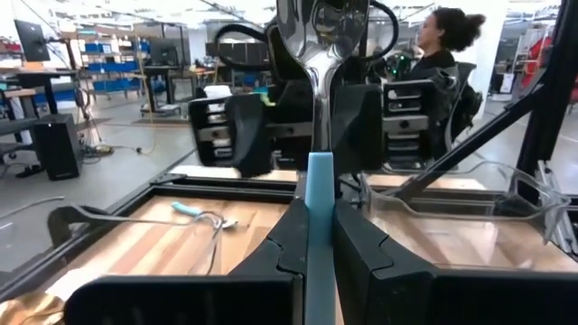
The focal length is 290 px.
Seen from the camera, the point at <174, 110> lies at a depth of 194 inches.
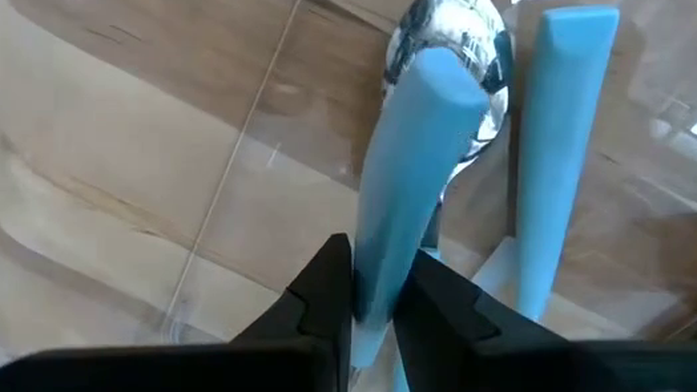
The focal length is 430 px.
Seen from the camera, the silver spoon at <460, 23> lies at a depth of 4 inches.
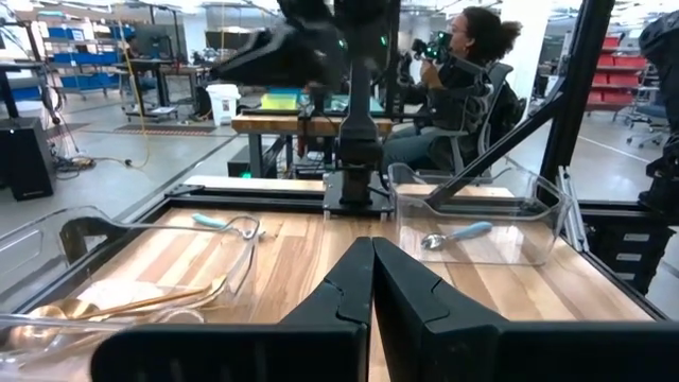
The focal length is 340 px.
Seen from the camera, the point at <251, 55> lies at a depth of 13 inches.
